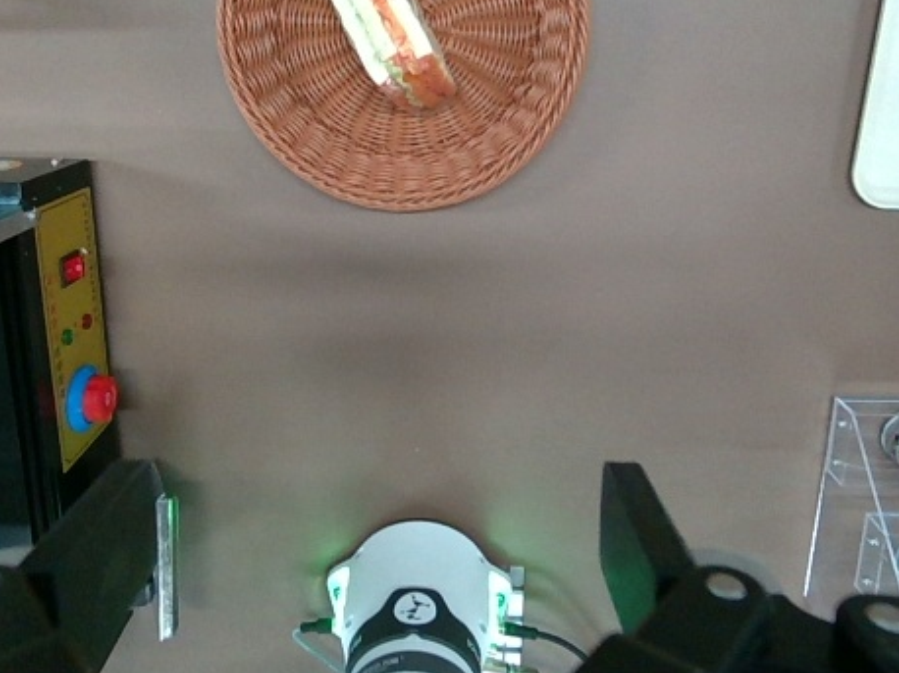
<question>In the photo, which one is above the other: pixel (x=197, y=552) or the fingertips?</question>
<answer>the fingertips</answer>
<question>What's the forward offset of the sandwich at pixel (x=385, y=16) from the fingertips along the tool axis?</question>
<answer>41.2 centimeters</answer>
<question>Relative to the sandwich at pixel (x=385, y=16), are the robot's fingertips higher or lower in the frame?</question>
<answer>lower</answer>
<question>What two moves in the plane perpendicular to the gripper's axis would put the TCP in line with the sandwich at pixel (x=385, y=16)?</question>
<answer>2.5 centimeters to the left, 14.0 centimeters up</answer>
